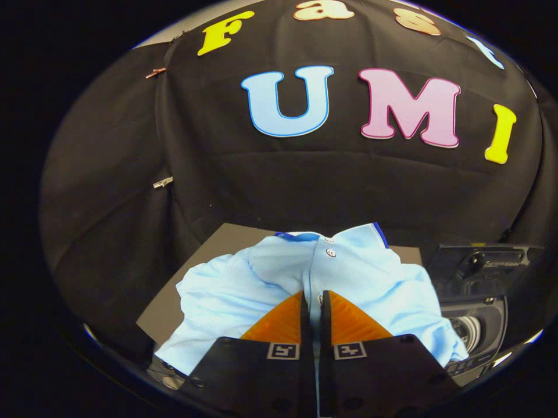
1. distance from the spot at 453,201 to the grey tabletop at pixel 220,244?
848 millimetres
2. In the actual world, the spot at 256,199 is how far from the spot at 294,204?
180 millimetres
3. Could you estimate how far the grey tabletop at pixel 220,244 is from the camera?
356 millimetres
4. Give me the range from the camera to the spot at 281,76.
499 millimetres
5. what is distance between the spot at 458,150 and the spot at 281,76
697 millimetres
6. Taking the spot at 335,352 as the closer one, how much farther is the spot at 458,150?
366 millimetres
